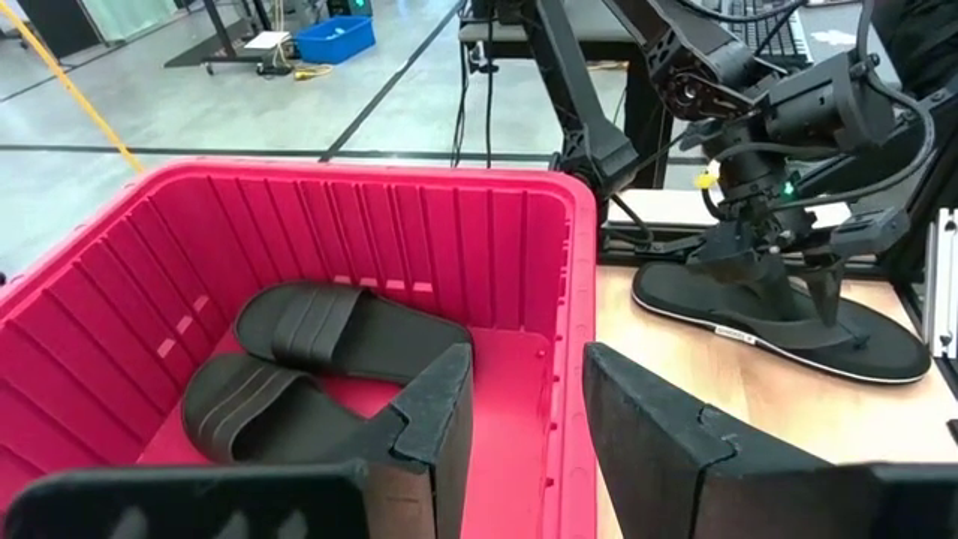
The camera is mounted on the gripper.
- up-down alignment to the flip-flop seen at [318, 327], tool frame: down 16.0 centimeters
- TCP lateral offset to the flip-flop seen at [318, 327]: left 17.6 centimeters
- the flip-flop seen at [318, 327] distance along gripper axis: 34.1 centimeters
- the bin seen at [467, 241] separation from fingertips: 38.1 centimeters
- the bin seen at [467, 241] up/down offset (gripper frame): down 8.0 centimeters
